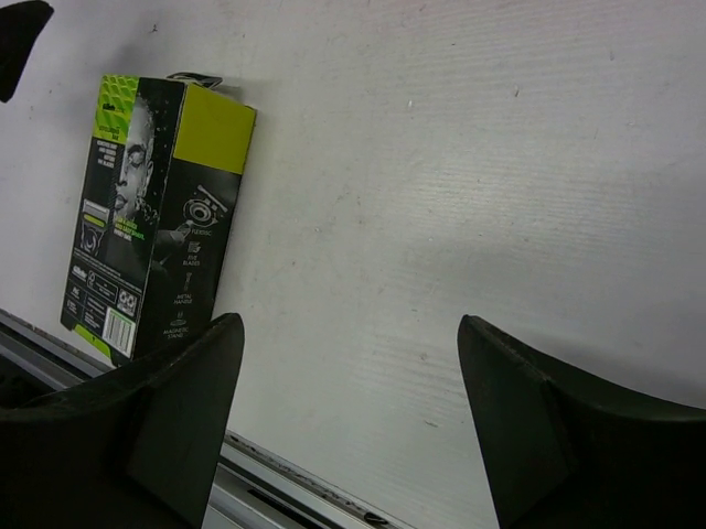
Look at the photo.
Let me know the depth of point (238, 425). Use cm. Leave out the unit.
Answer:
28.8
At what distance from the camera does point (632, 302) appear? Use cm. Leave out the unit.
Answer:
17.3
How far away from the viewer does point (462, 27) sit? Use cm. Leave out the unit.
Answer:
21.3
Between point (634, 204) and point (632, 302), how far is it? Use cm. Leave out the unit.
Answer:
4.0
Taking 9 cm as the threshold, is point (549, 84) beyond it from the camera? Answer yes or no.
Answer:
Yes
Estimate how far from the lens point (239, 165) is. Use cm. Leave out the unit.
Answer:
28.5
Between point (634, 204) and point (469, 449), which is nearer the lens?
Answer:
point (634, 204)
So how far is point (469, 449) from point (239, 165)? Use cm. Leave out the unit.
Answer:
21.5
